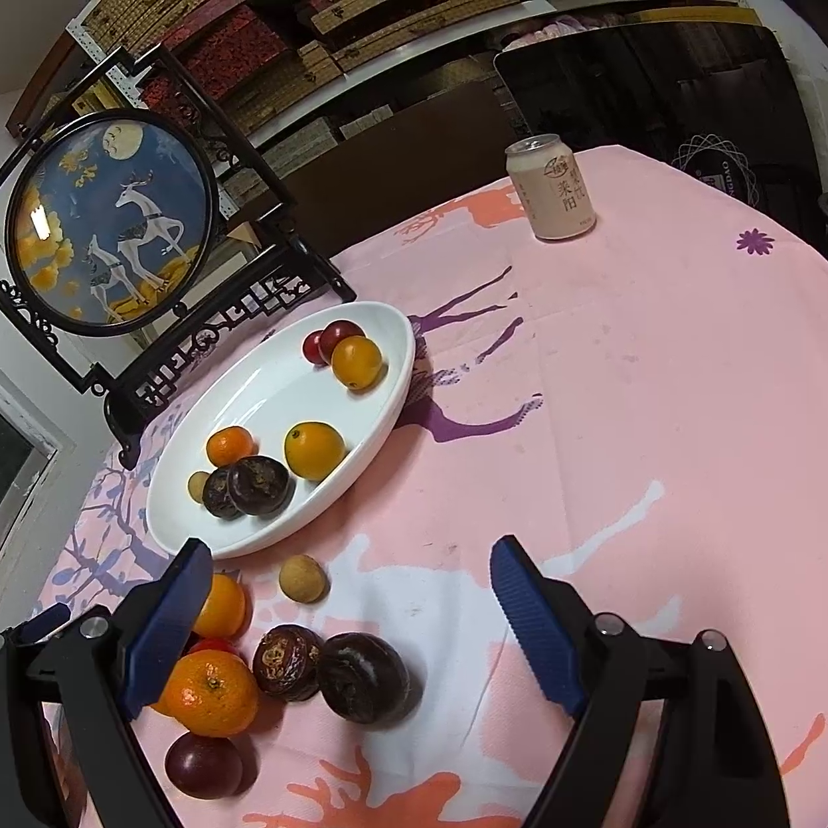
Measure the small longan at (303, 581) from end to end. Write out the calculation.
Actual size: about 2.8 cm
Edges: (288, 558), (318, 602)
Size in the image = sqrt((318 - 288)^2 + (602 - 558)^2) = 53 px
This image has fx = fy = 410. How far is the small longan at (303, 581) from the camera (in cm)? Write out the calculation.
Distance = focal length * actual size / size in the image = 410 * 2.8 / 53 = 21.7 cm
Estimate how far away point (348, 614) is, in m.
0.190
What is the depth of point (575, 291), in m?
0.246
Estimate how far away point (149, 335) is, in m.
1.427
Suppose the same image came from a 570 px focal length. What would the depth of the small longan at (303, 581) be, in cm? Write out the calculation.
Distance = focal length * actual size / size in the image = 570 * 2.8 / 53 = 30.1 cm
